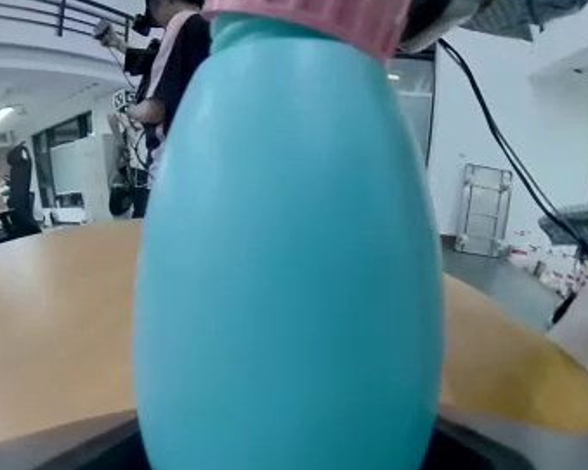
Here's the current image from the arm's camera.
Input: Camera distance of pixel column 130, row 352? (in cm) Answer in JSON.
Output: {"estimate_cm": 15}
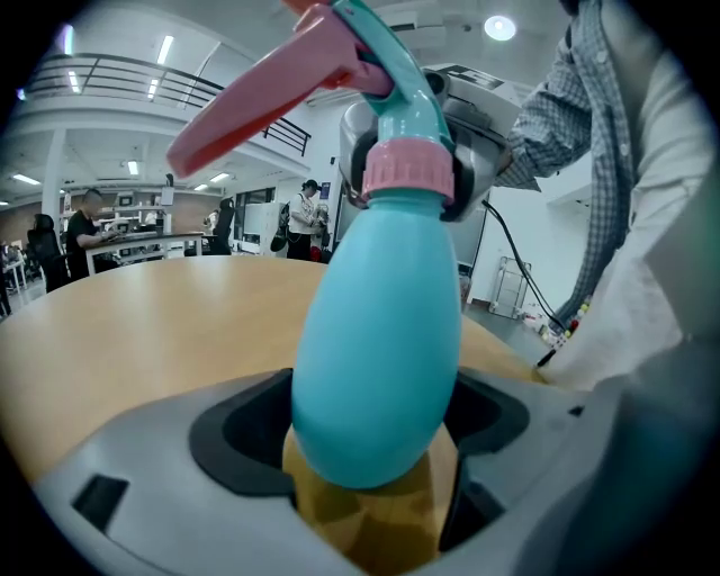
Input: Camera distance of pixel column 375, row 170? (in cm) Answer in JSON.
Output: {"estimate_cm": 7}
